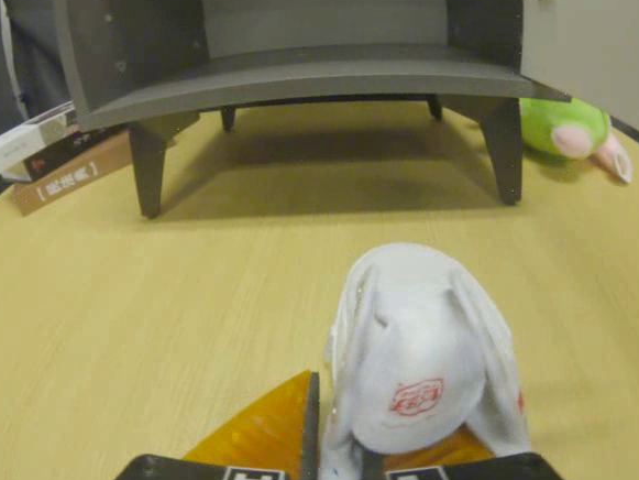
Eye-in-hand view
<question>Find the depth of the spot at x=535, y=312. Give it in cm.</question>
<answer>Around 19.5 cm.</answer>
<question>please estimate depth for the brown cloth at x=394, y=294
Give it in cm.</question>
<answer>The camera can't see the brown cloth from here.</answer>
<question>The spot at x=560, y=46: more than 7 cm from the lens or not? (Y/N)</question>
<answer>Y</answer>
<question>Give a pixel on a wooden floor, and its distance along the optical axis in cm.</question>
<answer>x=78, y=318, 21.2 cm</answer>
